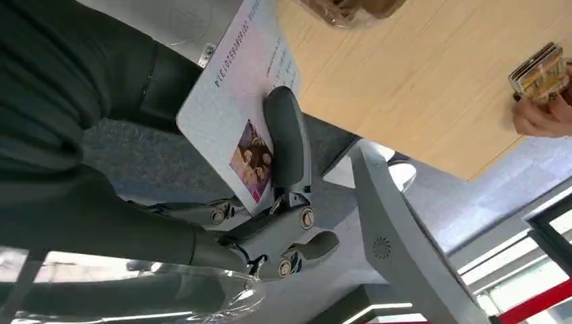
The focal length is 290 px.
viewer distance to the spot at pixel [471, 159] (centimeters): 48
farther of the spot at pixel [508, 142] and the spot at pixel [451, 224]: spot at pixel [451, 224]
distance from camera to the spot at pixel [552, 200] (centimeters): 270
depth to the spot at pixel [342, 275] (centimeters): 284
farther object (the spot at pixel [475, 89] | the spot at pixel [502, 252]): spot at pixel [502, 252]
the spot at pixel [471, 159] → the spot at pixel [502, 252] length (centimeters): 350
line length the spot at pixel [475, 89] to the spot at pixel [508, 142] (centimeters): 17
